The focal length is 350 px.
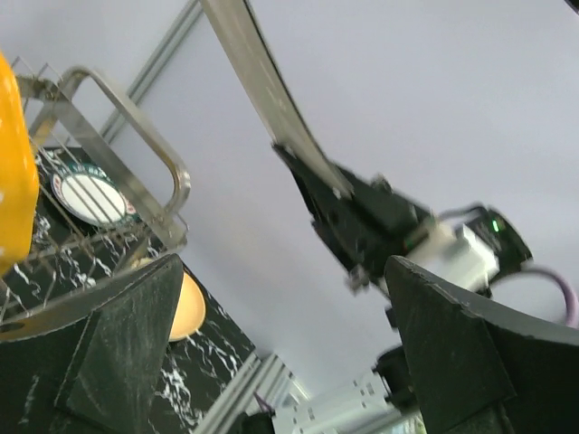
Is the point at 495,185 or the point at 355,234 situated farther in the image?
the point at 495,185

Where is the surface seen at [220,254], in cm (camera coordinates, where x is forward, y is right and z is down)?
(92.1, -18.4, 8.9)

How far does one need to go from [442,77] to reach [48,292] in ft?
2.750

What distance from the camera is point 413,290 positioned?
0.393ft

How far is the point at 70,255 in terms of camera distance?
0.692 metres

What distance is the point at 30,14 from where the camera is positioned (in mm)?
572

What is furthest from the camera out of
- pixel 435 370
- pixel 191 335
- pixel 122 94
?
pixel 191 335

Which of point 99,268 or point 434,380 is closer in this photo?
point 434,380

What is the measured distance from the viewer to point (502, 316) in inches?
3.28

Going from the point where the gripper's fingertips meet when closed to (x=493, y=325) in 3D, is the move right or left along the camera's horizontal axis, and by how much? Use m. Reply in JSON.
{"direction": "right", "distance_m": 0.047}

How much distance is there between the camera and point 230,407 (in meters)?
0.729

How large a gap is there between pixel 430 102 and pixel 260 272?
550 mm

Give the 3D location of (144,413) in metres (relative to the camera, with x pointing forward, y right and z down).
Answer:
(0.109, -0.046, 0.061)

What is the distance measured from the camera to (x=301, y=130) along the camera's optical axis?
23.1 centimetres

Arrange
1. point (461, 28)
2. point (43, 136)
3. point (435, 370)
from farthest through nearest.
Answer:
1. point (461, 28)
2. point (43, 136)
3. point (435, 370)

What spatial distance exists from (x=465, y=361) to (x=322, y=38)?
30.65 inches

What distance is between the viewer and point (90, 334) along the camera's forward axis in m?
0.078

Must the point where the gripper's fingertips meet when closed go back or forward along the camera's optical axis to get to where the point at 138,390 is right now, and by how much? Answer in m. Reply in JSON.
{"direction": "back", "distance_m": 0.045}

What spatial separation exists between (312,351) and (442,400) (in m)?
0.856

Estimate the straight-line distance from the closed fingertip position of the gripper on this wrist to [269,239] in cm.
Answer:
72.4

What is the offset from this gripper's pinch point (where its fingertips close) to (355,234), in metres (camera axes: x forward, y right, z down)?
(0.100, 0.047, -0.009)

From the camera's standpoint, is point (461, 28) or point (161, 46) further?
point (161, 46)

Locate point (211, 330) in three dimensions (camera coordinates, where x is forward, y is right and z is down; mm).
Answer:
(831, -188, 261)

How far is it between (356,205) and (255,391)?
689mm

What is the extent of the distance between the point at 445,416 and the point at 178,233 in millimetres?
336

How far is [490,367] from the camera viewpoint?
0.075 meters

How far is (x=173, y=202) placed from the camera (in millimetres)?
383
